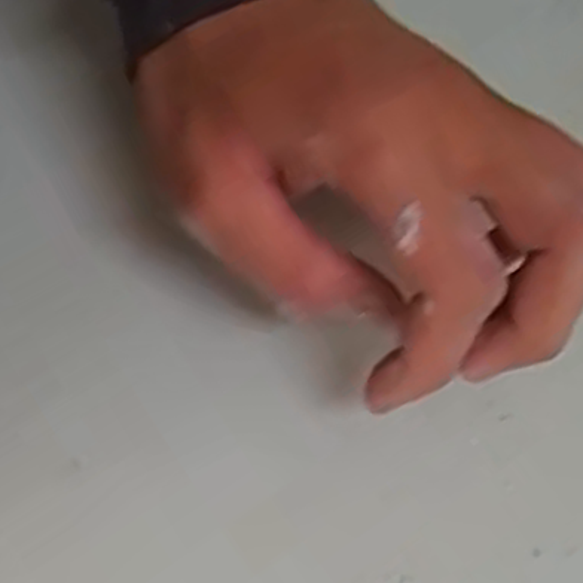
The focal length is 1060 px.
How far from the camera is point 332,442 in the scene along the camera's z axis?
11.16 inches

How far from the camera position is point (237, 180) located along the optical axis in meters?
0.260

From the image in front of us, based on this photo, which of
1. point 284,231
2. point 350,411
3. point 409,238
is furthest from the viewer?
point 350,411

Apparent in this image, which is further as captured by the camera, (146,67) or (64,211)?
(64,211)

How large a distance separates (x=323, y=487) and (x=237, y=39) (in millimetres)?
115

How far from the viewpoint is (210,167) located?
0.857 feet

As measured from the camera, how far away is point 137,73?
27.2cm

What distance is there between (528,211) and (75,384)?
127mm

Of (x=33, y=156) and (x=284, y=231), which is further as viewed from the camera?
(x=33, y=156)

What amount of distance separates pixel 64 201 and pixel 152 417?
0.081 m

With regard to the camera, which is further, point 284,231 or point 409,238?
point 284,231

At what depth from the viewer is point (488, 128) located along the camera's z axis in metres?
0.248

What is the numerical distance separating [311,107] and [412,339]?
2.25 inches

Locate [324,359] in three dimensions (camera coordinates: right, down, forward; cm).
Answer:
(0.9, 1.9, 29.4)

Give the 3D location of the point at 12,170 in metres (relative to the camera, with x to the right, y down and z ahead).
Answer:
(-0.085, -0.037, 0.335)

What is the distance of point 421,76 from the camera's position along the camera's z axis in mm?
249

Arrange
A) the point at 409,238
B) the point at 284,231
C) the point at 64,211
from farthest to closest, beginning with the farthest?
the point at 64,211 > the point at 284,231 > the point at 409,238

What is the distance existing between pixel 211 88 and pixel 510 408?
0.386ft

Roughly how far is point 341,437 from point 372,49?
10.2 cm

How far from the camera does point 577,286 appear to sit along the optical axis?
0.242 meters

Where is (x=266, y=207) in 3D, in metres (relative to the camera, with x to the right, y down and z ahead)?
(-0.006, -0.021, 0.260)

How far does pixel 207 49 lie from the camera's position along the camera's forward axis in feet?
0.837

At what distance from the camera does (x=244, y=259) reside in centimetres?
26.5
